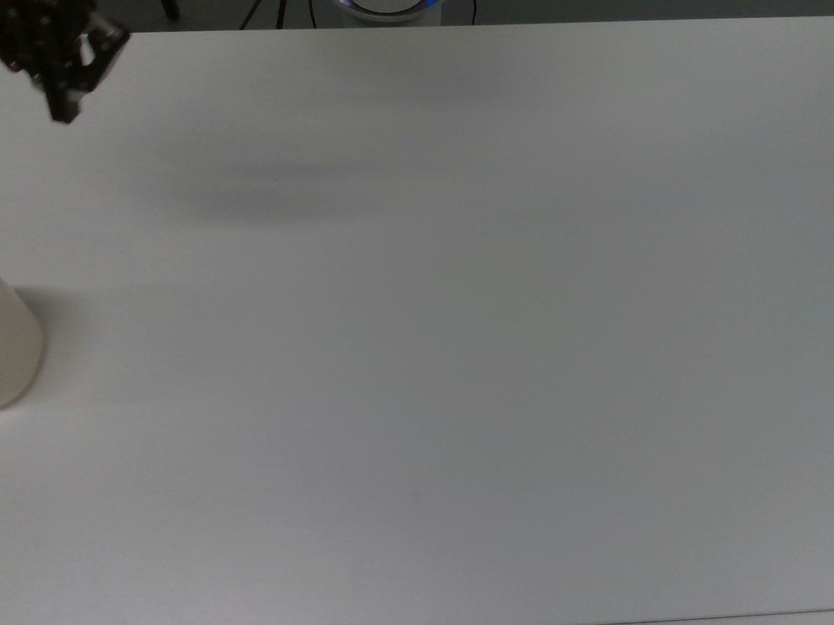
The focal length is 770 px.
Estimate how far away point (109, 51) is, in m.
0.59
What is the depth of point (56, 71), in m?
0.61
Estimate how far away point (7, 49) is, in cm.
60.8
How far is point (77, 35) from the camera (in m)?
0.59
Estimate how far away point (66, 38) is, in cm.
58.8
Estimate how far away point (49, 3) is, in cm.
56.8
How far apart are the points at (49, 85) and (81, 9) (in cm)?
8.8
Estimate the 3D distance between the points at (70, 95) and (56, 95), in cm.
1.0
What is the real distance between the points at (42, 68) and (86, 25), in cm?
6.6
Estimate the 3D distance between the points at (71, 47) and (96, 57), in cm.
3.9
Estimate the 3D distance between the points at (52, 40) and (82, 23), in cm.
3.0
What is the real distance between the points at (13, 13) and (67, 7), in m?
0.04
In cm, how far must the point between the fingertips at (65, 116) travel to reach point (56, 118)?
1.1
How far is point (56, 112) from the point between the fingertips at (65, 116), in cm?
1.2
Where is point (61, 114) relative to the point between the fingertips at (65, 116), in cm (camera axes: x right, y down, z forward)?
0.5, 0.2, -1.6
